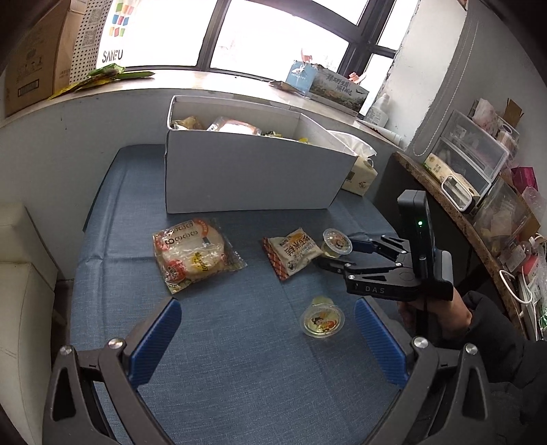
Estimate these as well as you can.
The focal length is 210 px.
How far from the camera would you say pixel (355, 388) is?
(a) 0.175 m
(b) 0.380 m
a
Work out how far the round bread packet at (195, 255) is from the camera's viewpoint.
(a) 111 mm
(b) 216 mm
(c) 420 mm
b
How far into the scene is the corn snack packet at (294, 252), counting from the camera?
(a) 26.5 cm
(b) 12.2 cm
a
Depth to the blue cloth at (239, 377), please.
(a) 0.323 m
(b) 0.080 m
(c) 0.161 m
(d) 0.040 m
c
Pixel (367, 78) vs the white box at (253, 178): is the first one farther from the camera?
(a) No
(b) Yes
b
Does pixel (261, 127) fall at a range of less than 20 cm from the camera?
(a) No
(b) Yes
a
